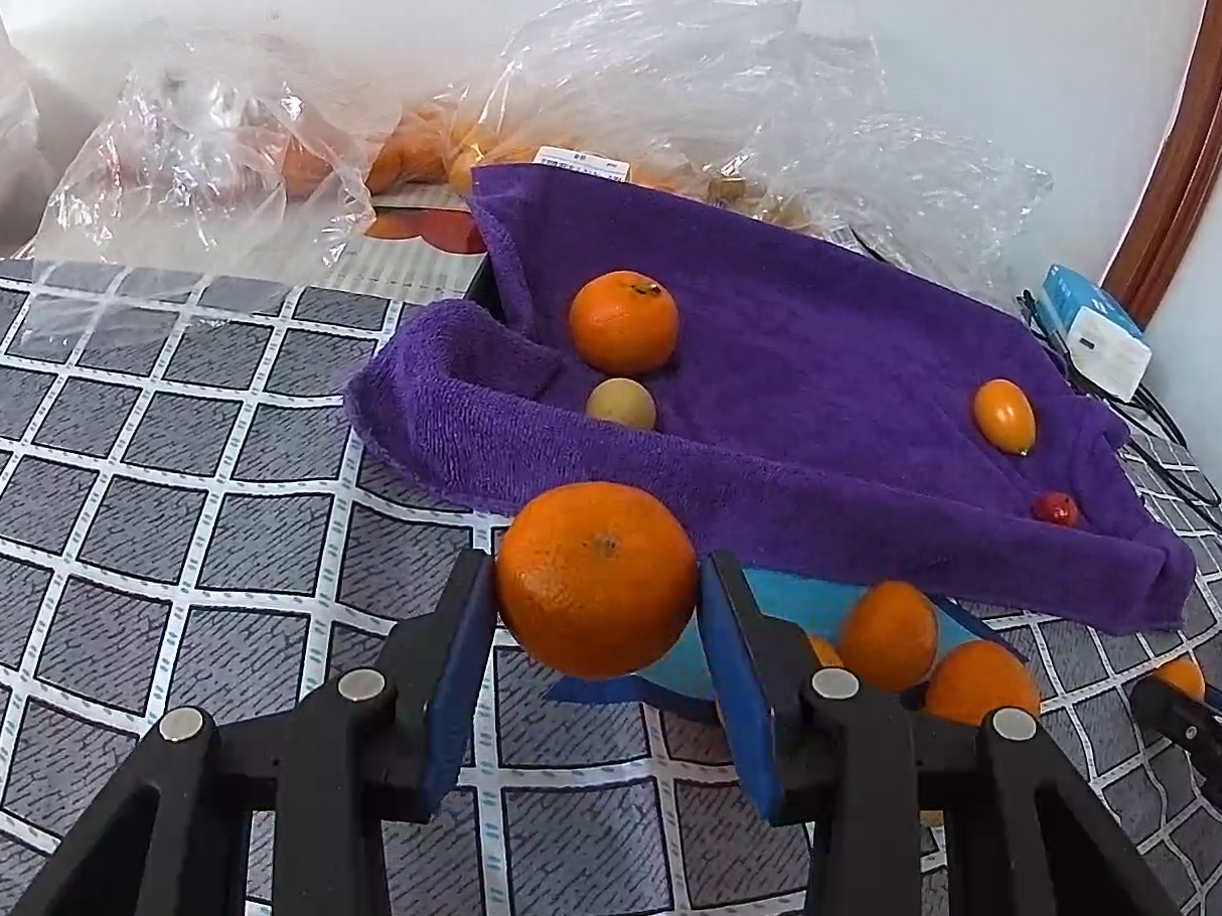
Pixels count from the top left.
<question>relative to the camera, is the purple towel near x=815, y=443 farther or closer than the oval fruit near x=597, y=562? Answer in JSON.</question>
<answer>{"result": "farther"}</answer>
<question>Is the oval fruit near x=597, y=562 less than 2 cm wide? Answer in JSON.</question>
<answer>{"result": false}</answer>
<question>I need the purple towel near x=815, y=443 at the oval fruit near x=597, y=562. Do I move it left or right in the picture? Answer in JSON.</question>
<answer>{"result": "left"}</answer>
